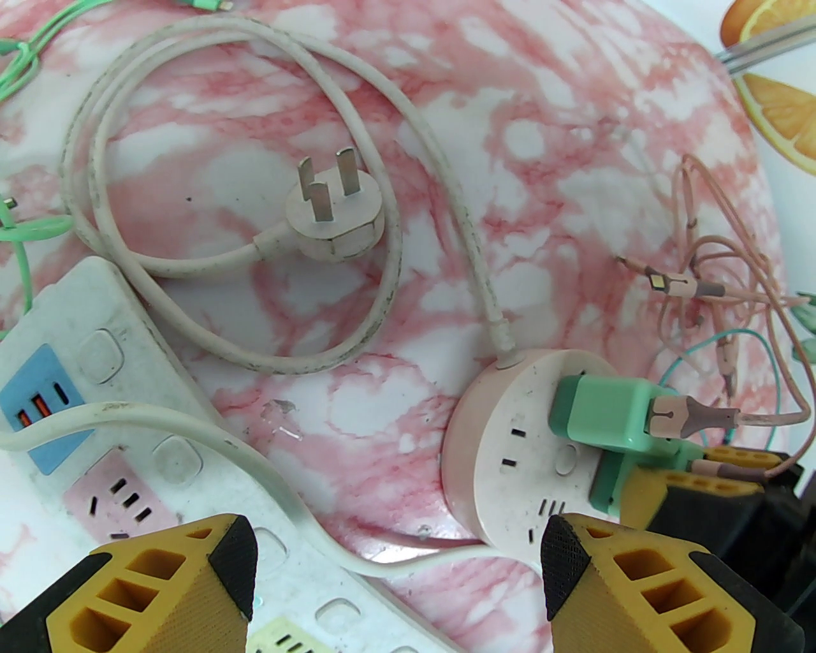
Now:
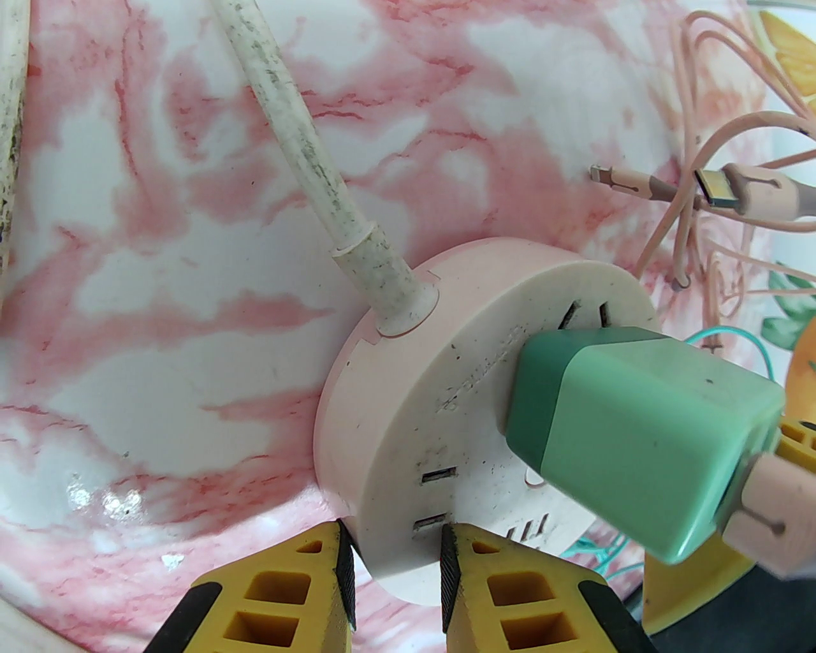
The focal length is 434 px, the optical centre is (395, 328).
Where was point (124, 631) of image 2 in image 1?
[389, 531]
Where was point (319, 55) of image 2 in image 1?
[505, 205]
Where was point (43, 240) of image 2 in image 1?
[404, 274]
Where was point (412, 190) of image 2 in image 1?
[548, 264]
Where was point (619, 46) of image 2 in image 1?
[631, 170]
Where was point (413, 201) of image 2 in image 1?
[549, 269]
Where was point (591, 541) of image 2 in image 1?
hidden
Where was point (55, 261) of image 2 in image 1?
[411, 284]
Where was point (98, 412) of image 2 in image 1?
[425, 358]
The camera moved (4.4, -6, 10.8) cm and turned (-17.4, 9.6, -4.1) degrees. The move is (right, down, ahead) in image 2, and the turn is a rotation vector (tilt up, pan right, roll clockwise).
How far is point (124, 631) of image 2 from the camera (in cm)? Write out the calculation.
Same point in image 1: (389, 531)
Lens distortion: too large to triangulate
Depth by eye ≈ 8.2 cm
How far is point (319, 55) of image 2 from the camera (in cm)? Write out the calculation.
Same point in image 1: (505, 205)
Lens distortion: too large to triangulate
Depth by eye ≈ 7.5 cm
